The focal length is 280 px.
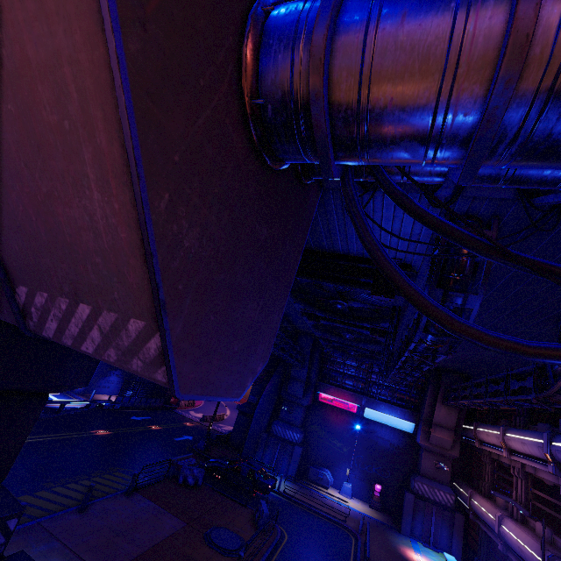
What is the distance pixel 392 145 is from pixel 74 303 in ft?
13.3

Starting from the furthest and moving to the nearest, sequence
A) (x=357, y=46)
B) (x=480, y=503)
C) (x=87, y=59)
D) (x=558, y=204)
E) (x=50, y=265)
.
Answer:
(x=480, y=503)
(x=558, y=204)
(x=50, y=265)
(x=357, y=46)
(x=87, y=59)

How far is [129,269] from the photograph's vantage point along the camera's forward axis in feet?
8.84

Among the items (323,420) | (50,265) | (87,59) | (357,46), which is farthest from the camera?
(323,420)

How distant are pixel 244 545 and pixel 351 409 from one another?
17500mm

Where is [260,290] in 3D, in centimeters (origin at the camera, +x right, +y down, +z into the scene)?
(-32, 16, 454)

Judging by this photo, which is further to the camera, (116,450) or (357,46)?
(116,450)

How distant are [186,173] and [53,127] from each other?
116 centimetres

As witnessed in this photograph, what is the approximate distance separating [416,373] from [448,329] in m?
12.2

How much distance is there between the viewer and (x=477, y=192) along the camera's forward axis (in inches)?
215

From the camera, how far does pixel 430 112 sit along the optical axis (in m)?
2.64

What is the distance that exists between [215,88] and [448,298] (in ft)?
21.4

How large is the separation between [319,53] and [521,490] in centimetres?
2352

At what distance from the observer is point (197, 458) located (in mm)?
23547

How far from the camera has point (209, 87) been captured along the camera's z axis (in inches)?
106

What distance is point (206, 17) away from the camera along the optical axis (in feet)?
8.17

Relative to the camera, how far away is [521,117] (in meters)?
2.43

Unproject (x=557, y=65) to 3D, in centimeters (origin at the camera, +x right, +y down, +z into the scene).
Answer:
(214, -166, 216)

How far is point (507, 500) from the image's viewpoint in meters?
12.6

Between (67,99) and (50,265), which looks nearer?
(67,99)

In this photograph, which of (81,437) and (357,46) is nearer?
(357,46)

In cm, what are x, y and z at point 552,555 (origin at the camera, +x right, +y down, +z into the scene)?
(1111, 1121, 1145)

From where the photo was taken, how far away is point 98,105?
2143 mm
